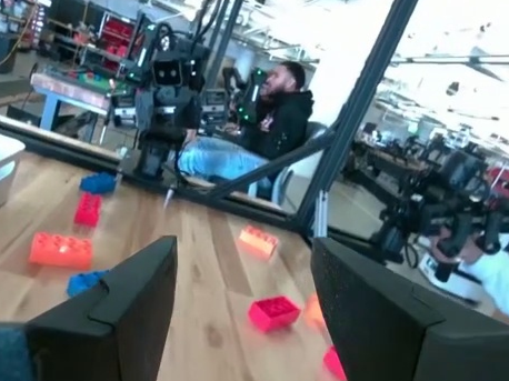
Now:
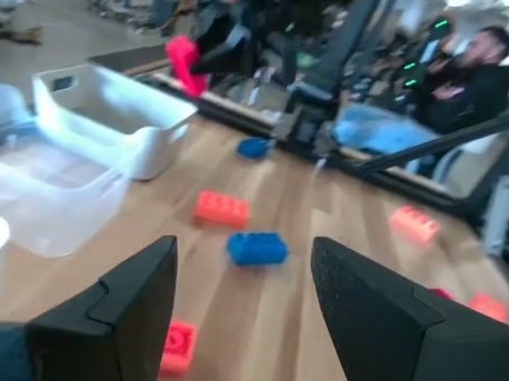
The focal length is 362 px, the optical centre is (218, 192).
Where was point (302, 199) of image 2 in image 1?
[152, 231]
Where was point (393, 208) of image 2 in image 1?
[239, 229]
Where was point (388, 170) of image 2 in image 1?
[231, 195]
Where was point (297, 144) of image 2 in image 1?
[144, 178]
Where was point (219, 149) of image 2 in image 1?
[60, 188]
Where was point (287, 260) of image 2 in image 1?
hidden
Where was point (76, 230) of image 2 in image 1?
out of view
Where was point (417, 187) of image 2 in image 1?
[257, 208]
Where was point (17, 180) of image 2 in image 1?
out of view
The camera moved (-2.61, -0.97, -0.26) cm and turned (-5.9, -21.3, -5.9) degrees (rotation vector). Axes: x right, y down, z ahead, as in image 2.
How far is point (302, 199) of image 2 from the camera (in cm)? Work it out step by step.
Same point in image 1: (152, 231)
Lens distortion: small
Corrected for the turn = (152, 231) rotated by (5.9, 21.3, 5.9) degrees = (286, 193)
Shift in x = 286 − 302 = -16 px
Pixels from centre = 286 − 218 = 68 px
Depth = (focal length × move right − pixels from centre × move ahead) ÷ shift = (362 × (-2.61) − 68 × (-0.26)) ÷ (-16) = (-944.82 − (-17.68)) ÷ (-16) = -927.14 ÷ (-16) = 57.9 cm
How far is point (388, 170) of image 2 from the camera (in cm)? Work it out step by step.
Same point in image 1: (231, 195)
Lens distortion: small
Corrected for the turn = (231, 195) rotated by (5.9, 21.3, 5.9) degrees = (376, 165)
Shift in x = 376 − 388 = -12 px
Pixels from centre = 376 − 218 = 158 px
Depth = (focal length × move right − pixels from centre × move ahead) ÷ shift = (362 × (-2.61) − 158 × (-0.26)) ÷ (-12) = (-944.82 − (-41.08)) ÷ (-12) = -903.74 ÷ (-12) = 75.3 cm
